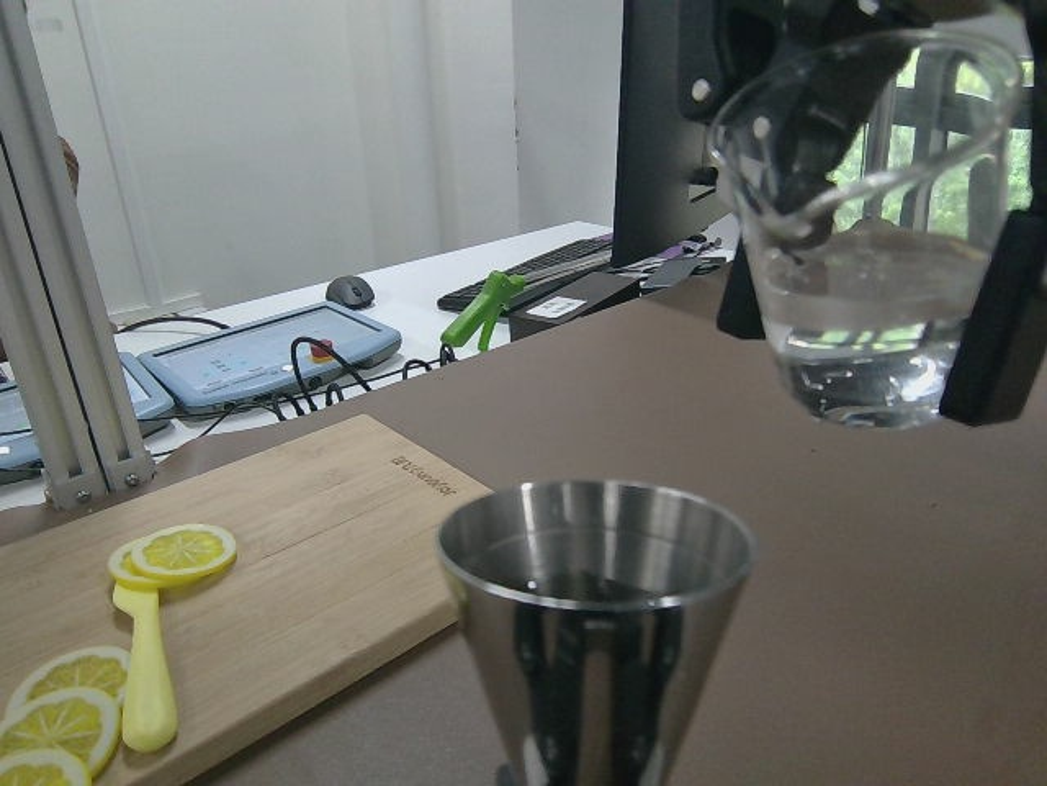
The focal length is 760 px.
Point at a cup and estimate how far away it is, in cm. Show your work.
Location: (859, 154)
Edge pixels: (828, 419), (874, 35)
Apparent size = √((874 − 828)² + (419 − 35)²) = 387 px
Physical size ≈ 7.2 cm
Distance from the camera = focal length × physical size / apparent size = 760 × 7.2 / 387 = 14.1 cm
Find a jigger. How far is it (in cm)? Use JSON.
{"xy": [594, 588], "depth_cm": 20.7}
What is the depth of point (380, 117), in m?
2.633
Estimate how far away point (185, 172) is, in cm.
239.1
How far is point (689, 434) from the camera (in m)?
0.616
